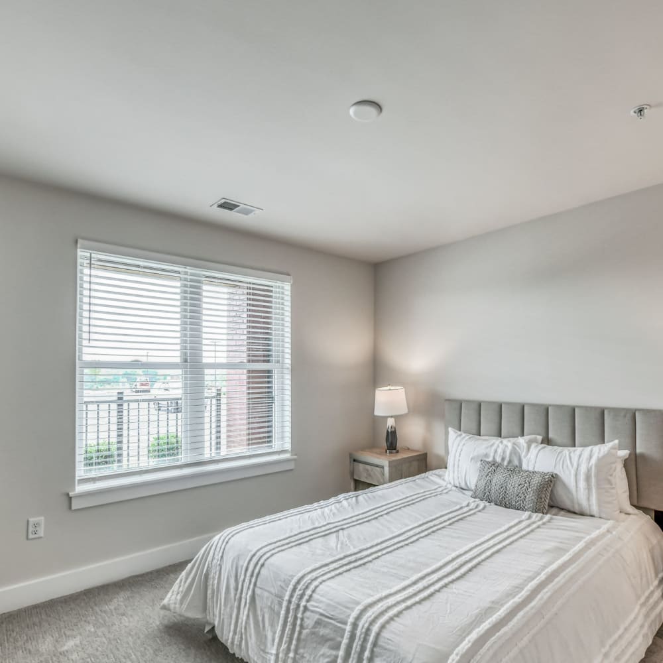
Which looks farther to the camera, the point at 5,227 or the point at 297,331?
the point at 297,331

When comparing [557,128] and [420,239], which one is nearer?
[557,128]

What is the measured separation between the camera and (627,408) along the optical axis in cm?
292

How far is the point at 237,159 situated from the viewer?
2.50 m

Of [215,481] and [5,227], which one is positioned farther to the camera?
[215,481]

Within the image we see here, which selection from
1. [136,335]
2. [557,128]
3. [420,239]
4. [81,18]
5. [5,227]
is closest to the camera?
[81,18]

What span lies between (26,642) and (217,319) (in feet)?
7.18

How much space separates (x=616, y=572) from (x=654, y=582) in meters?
0.45

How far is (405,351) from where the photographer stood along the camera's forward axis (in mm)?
4375

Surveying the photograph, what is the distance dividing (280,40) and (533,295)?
8.60ft

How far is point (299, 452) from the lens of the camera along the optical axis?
3.98m

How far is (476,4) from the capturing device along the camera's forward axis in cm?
145

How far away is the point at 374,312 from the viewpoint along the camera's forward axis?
470cm

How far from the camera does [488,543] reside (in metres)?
2.18

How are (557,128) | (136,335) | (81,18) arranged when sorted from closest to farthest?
(81,18) < (557,128) < (136,335)

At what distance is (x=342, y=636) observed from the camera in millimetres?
1606

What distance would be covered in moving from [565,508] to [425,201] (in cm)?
210

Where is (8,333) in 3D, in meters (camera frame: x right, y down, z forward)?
(-1.88, 0.01, 2.66)

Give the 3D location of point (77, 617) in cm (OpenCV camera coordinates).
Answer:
(-140, 157, 252)

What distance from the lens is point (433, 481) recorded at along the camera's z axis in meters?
3.35

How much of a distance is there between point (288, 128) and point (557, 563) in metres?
2.30

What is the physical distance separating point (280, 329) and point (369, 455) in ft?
4.46

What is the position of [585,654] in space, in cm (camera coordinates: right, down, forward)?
(94, 119, 168)
